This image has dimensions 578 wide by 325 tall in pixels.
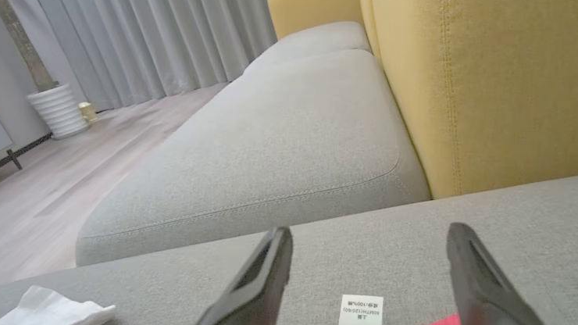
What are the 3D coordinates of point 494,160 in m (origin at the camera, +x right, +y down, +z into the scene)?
(0.247, -0.005, 0.435)

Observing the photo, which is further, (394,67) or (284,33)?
(284,33)

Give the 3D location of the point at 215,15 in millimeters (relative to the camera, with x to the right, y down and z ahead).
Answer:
(-604, -1260, 3659)

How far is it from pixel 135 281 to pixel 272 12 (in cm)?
266.8

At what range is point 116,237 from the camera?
0.614m

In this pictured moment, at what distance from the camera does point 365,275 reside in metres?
0.280

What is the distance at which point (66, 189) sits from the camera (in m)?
2.096

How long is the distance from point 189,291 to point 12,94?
3.610 meters

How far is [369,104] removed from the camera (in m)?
0.794

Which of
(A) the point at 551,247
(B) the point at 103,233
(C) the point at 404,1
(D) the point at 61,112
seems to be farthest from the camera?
(D) the point at 61,112

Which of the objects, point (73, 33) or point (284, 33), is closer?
point (284, 33)

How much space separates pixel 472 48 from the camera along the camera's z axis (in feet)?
1.300

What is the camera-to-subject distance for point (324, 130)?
26.82 inches

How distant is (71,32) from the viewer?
153.28 inches

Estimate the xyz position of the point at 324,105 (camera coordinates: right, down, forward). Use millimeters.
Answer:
(75, -116, 812)

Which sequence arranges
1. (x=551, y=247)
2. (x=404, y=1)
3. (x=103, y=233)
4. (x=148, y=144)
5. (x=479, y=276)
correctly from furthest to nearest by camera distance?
(x=148, y=144) > (x=103, y=233) > (x=404, y=1) > (x=551, y=247) > (x=479, y=276)

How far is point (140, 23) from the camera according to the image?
374.6 centimetres

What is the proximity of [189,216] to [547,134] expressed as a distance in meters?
0.491

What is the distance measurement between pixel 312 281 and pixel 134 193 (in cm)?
46.7

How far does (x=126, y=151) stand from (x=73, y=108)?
1238 mm

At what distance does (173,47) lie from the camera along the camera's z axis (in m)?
3.807

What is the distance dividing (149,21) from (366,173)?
12.094 feet

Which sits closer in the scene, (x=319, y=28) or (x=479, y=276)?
(x=479, y=276)
